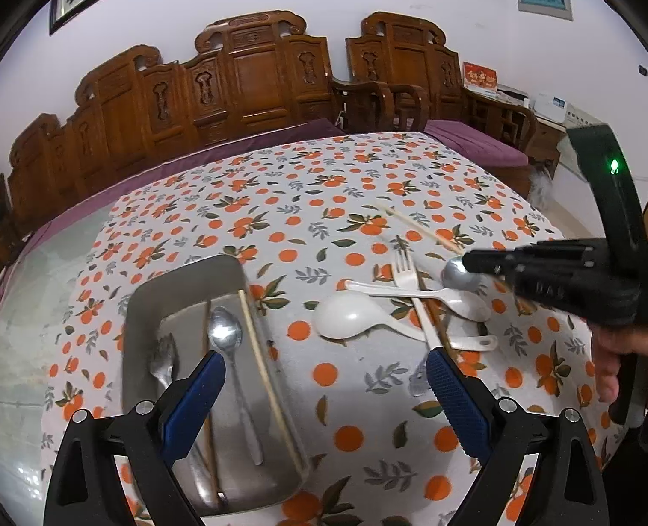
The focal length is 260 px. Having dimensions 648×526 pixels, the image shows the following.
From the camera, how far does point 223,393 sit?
0.19 metres

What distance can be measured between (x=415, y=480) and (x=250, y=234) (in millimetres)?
328

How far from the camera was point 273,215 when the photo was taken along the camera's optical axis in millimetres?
369

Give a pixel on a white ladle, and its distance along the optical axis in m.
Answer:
(348, 319), 0.229 m

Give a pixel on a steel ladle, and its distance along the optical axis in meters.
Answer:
[457,272], 0.241 meters

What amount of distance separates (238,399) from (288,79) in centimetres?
128.0

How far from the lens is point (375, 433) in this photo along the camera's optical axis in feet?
0.53

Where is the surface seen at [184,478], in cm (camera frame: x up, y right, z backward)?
(-16.5, -11.0, -13.0)

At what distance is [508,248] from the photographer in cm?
29.6

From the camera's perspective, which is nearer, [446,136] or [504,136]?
[446,136]

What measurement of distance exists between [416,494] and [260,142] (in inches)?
44.01

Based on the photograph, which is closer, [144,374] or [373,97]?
[144,374]

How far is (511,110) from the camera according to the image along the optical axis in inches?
34.81

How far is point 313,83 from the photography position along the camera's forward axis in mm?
1043

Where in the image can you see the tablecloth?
(224, 193)

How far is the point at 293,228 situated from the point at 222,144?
95.4 centimetres

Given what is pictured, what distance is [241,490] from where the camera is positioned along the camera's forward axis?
12.9 centimetres

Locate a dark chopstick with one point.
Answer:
(207, 330)

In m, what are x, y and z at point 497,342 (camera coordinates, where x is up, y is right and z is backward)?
(-0.073, 0.166, -0.204)

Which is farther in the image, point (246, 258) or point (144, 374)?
point (246, 258)

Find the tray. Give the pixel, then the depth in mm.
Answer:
(147,304), 218 mm

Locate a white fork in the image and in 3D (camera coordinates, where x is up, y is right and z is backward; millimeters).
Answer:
(406,270), at (-7, 90, -277)

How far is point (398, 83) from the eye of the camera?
43.99 inches
